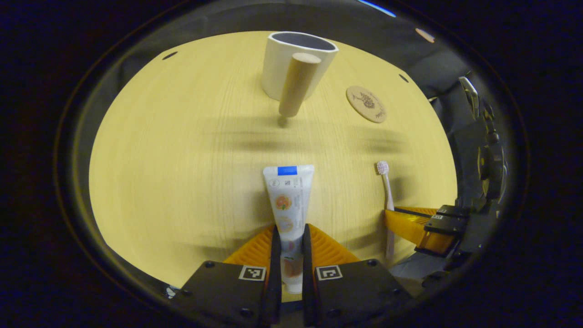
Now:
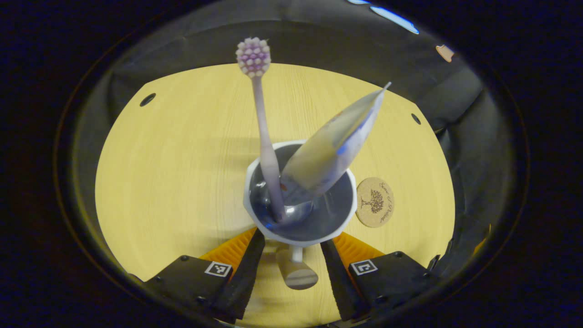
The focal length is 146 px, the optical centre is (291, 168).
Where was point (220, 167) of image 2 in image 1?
[235, 65]
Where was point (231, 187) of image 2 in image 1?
[242, 73]
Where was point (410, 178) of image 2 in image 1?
[397, 103]
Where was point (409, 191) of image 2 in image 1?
[399, 110]
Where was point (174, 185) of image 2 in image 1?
[190, 80]
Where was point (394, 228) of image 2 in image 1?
[393, 132]
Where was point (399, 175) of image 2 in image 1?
[386, 95]
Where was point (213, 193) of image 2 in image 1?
[226, 77]
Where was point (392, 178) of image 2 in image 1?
[380, 94]
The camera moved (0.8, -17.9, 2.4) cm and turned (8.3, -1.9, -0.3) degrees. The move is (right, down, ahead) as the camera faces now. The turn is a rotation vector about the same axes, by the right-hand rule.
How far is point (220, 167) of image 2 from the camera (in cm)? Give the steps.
Same point in image 1: (235, 65)
Lens distortion: too large to triangulate
Depth by eye ≈ 19.2 cm
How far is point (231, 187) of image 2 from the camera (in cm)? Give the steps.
Same point in image 1: (242, 73)
Lens distortion: too large to triangulate
Depth by eye ≈ 18.5 cm
